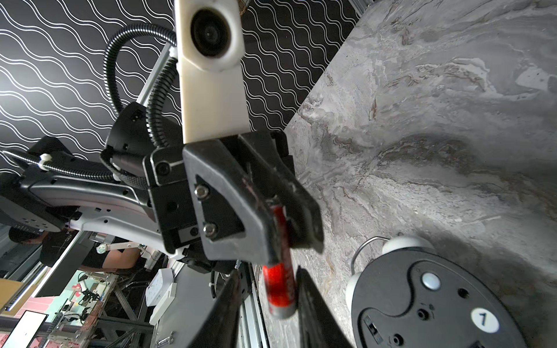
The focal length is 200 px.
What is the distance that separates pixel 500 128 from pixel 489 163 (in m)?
0.042

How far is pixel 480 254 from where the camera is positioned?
0.615ft

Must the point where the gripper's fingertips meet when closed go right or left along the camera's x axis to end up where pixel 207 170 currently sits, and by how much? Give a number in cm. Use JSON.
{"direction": "left", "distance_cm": 3.2}

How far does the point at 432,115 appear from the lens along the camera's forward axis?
283 mm

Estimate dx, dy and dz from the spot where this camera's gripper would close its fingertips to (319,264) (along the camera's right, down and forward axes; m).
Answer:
(0.081, 0.095, 0.226)

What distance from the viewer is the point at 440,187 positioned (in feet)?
0.776

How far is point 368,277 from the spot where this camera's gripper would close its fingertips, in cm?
16.0

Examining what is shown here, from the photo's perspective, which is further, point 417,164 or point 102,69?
point 102,69

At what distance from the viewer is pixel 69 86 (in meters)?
0.506

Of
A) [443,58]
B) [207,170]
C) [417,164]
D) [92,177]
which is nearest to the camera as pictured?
[207,170]

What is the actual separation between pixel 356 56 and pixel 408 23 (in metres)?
0.117

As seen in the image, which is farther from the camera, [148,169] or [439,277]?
[439,277]

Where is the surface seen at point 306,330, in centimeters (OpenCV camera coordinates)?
(1.4, 5.5, 7.2)

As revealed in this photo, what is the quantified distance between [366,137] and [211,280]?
52.8cm

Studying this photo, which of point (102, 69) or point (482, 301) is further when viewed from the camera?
point (102, 69)

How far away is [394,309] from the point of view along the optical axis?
0.176m

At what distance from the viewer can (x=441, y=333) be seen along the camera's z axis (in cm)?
15.0

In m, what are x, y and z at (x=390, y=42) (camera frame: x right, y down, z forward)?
(0.266, -0.264, 0.430)

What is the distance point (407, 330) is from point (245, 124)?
207 millimetres

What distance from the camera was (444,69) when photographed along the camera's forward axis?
0.988 feet

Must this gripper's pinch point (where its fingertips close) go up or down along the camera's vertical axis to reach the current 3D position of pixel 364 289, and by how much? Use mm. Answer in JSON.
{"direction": "down", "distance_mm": 65}

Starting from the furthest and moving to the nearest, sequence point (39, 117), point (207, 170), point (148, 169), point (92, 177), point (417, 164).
1. point (39, 117)
2. point (417, 164)
3. point (92, 177)
4. point (148, 169)
5. point (207, 170)

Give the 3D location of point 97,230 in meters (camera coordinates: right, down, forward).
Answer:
(-0.288, 0.094, 0.326)

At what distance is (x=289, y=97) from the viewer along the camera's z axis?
689 mm

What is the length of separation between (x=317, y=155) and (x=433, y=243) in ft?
0.885

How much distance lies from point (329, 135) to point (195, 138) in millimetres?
384

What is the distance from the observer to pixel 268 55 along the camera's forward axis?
623mm
